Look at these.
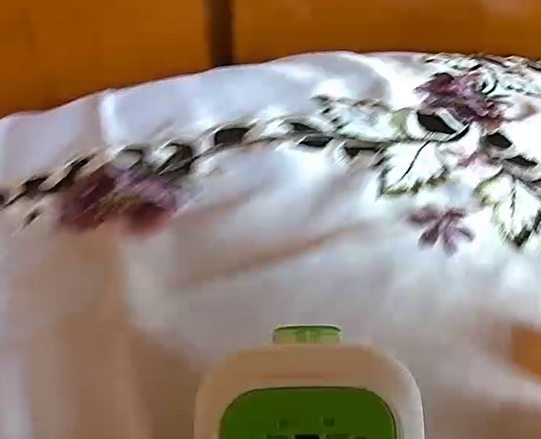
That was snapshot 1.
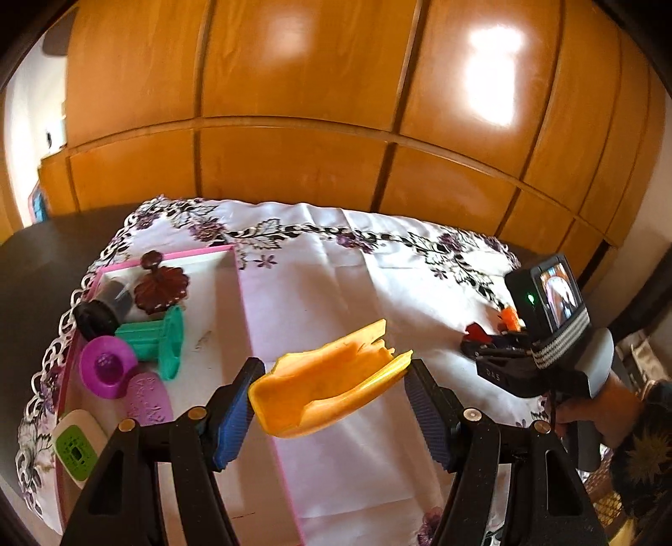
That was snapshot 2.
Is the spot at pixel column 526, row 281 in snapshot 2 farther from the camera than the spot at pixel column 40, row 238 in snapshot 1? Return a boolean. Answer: False
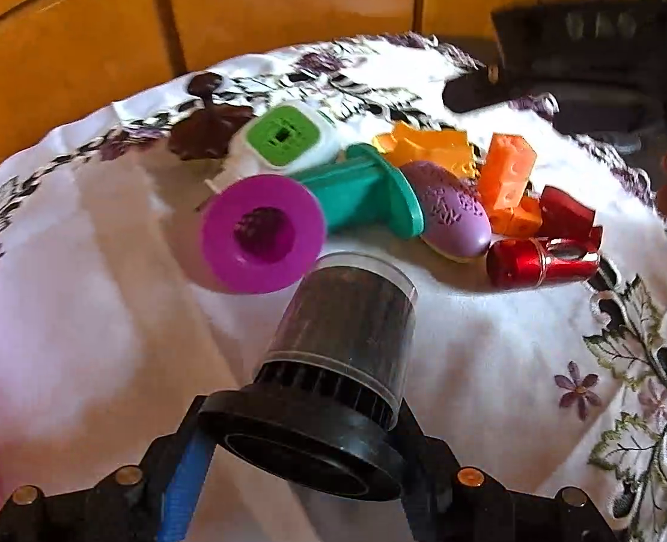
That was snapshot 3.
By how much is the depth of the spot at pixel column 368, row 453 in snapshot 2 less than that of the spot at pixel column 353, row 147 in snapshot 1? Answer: 0.055 meters.
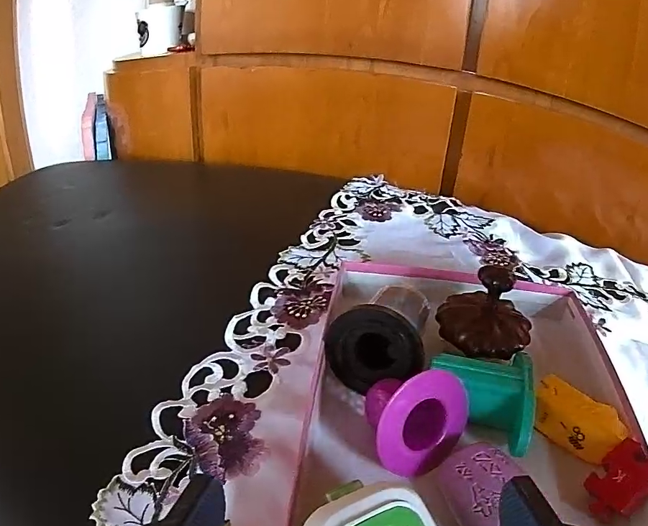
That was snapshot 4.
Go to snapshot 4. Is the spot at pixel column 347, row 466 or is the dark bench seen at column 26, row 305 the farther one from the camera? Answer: The dark bench seen at column 26, row 305.
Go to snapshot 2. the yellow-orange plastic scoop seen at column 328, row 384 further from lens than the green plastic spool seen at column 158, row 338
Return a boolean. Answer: False
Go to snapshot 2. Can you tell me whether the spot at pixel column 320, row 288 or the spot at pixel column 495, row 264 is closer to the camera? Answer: The spot at pixel column 320, row 288.
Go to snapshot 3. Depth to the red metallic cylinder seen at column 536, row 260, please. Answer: Approx. 0.166 meters.
